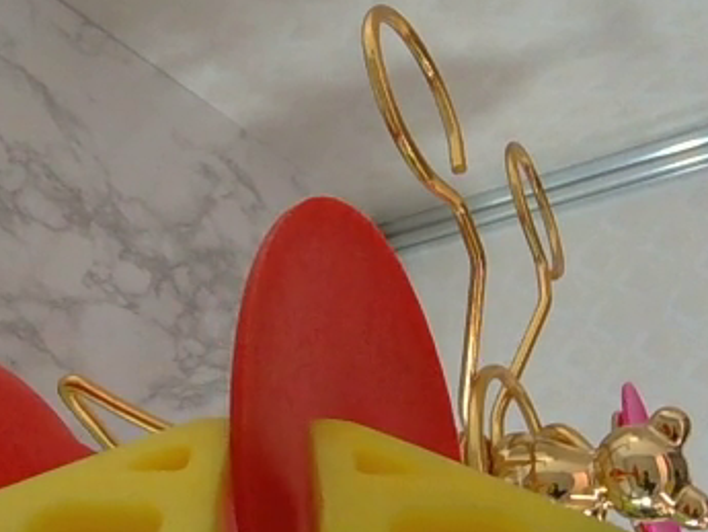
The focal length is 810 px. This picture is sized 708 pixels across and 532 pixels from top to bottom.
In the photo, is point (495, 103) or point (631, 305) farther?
point (631, 305)

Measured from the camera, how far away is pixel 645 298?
83.2cm

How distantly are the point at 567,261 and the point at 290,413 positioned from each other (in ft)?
2.676

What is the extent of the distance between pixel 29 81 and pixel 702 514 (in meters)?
0.451

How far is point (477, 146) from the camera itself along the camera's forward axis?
0.811 m

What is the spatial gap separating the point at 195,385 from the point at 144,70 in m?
0.247

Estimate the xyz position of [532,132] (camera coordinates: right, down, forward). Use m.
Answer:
(0.172, -0.130, 0.795)

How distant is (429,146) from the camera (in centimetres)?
79.8

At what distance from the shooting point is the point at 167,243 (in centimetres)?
58.8

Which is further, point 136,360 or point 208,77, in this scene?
point 208,77

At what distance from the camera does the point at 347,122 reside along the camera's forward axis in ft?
2.436

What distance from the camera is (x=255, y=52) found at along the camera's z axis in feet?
2.046

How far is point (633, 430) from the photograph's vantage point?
0.687 feet

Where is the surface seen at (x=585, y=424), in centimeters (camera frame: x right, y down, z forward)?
(22.5, 15.3, 82.7)

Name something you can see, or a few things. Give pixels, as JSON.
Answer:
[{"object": "red wine glass", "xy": [323, 339]}, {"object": "gold rack", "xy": [436, 161]}]

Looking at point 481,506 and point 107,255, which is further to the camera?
point 107,255

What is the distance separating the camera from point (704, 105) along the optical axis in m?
0.777

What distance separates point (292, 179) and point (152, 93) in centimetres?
21.0
